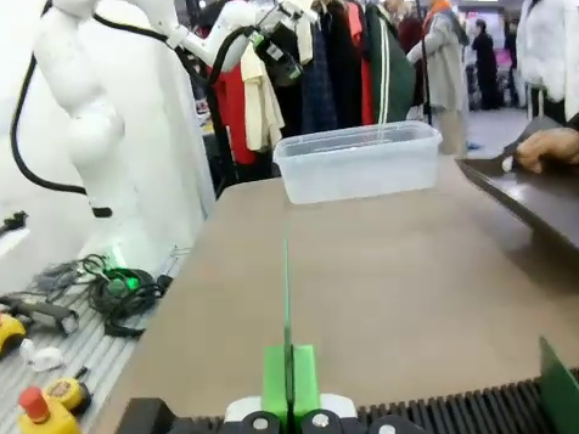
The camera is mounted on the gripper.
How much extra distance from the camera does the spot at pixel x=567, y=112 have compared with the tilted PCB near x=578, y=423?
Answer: 172.1 cm
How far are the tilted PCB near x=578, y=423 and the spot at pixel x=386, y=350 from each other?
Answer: 21.2 cm
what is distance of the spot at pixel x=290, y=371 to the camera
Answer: 13.4 cm
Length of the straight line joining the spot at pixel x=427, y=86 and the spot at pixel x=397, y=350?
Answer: 291.1 cm
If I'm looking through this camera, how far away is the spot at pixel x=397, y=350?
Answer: 39.7 cm
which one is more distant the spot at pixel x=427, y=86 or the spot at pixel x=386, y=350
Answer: the spot at pixel x=427, y=86
